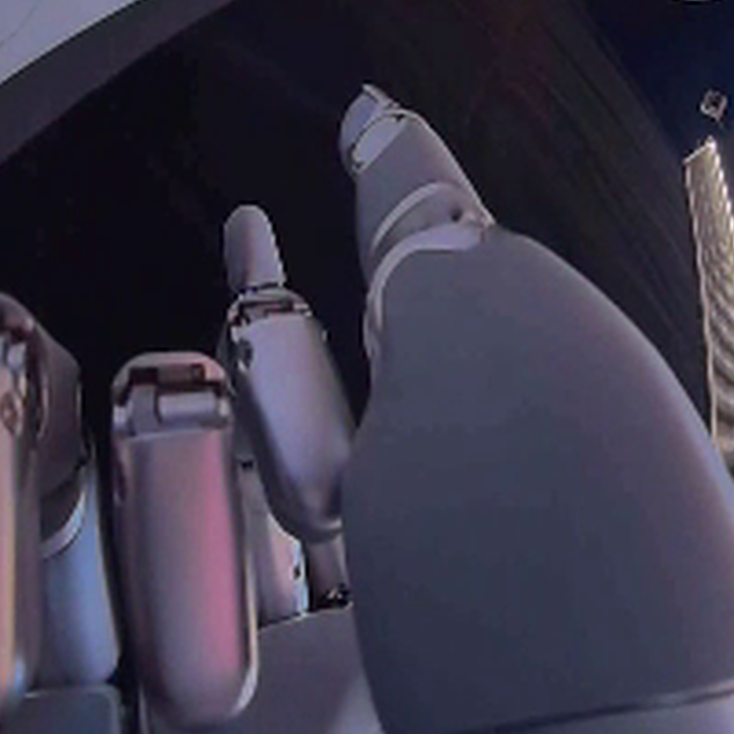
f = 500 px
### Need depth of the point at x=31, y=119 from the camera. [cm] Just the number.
25.6

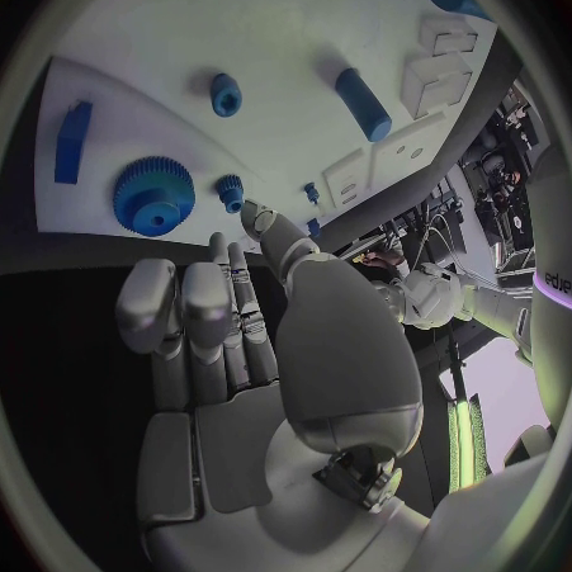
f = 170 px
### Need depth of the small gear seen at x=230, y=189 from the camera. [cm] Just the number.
12.7

